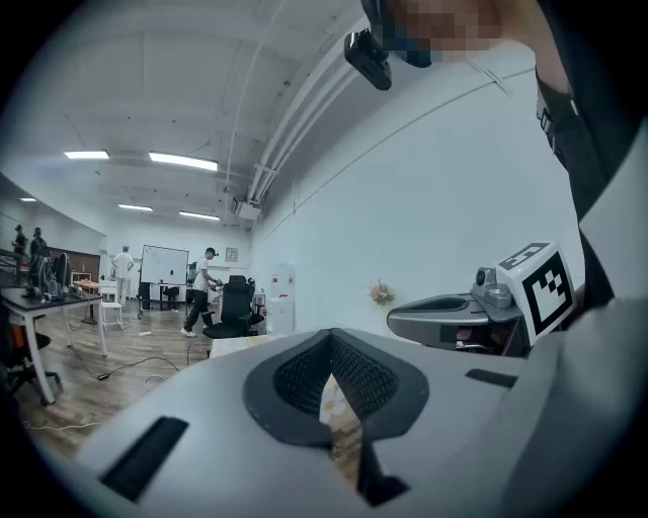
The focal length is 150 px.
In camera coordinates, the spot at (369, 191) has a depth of 1.1m.
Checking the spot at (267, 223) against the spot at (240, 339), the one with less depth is the spot at (240, 339).
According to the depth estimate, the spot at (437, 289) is 0.7m from the camera.
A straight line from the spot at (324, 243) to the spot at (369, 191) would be 0.6m long.
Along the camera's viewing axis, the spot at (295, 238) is 2.1m out.
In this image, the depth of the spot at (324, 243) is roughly 1.5m.
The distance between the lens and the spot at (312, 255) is 1.7m.
